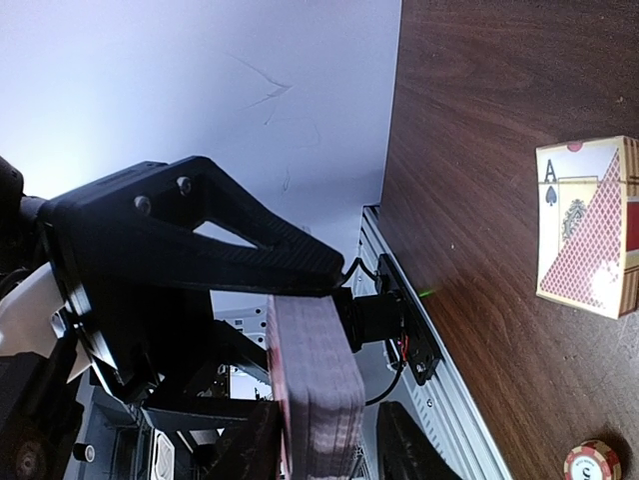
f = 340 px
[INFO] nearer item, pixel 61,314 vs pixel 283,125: pixel 61,314
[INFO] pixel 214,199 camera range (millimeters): 120
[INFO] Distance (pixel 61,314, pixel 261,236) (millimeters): 90
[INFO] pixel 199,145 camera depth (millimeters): 486
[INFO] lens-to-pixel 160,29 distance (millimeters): 372
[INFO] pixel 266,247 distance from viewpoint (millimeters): 107
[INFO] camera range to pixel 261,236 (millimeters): 109
